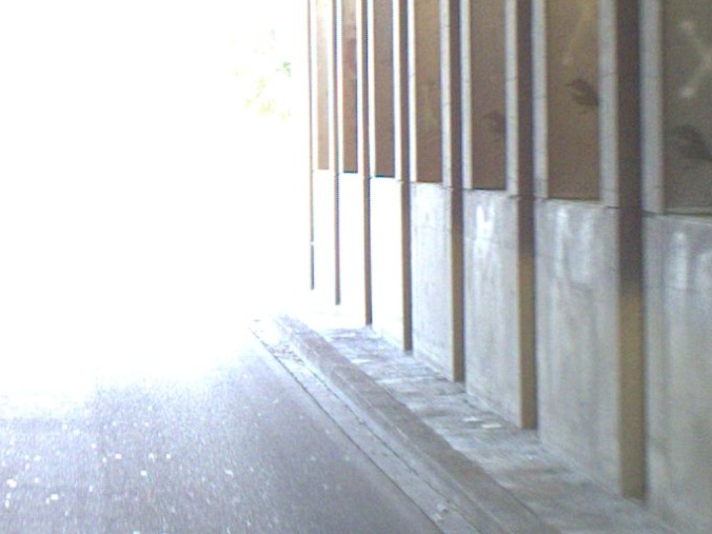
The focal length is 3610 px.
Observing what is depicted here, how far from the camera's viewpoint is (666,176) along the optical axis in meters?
14.0

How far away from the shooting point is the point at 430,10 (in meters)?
23.4

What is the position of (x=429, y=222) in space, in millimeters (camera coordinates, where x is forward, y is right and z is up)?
(23676, 475, 291)

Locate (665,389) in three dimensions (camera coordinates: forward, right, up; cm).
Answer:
(1410, 120, -47)

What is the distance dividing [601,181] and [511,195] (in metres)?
3.18

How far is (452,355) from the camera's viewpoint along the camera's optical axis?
2215 cm

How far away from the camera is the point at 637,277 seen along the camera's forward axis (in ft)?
47.0

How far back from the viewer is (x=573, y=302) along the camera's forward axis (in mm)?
16312

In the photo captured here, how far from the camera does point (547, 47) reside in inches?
679

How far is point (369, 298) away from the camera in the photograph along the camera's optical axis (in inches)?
1169

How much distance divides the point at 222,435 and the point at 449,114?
4.17m

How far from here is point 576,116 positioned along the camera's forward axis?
16.2 meters

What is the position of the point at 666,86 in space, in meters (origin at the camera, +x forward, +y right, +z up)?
(14.12, 1.20, 0.69)

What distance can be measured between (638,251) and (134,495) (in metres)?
2.66

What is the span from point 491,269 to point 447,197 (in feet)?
6.62

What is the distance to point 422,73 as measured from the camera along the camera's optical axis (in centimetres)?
2552
